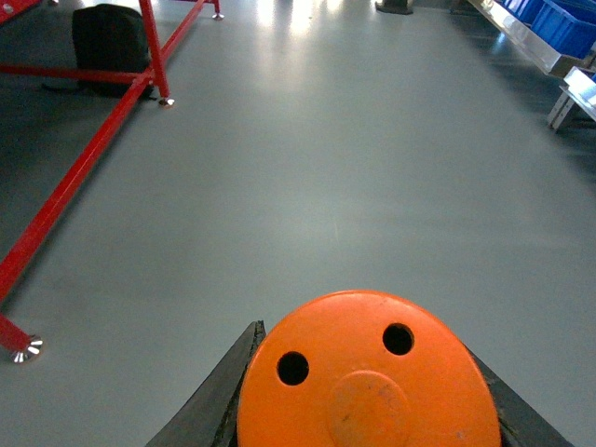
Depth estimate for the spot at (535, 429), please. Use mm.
approximately 64 millimeters
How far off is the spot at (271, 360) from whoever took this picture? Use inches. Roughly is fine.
approximately 3 inches
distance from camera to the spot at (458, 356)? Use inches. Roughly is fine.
approximately 3 inches
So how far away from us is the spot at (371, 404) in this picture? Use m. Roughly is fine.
approximately 0.06 meters
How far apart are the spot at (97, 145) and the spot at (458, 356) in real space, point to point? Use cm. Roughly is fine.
approximately 168 centimeters
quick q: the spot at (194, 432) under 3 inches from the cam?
yes
